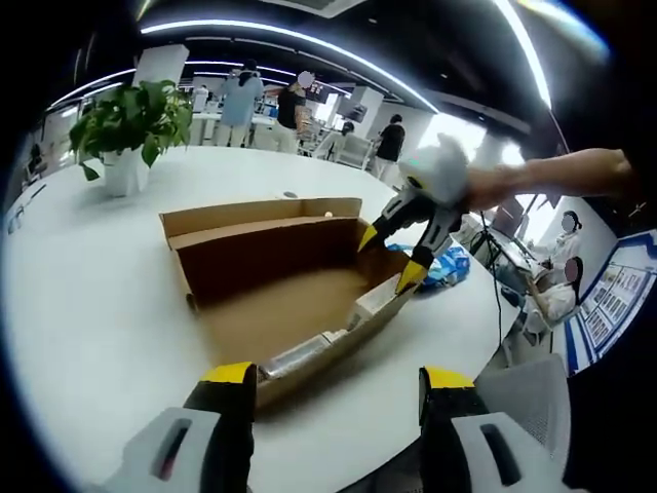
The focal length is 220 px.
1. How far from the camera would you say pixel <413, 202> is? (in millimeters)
approx. 275 mm
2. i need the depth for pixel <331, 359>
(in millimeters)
approx. 226 mm
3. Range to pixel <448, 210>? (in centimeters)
approx. 23.8 cm
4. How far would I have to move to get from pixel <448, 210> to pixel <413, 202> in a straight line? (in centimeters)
approx. 5.3 cm
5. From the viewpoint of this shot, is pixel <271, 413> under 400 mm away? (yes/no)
yes
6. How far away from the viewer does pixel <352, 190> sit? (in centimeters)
approx. 80.3 cm
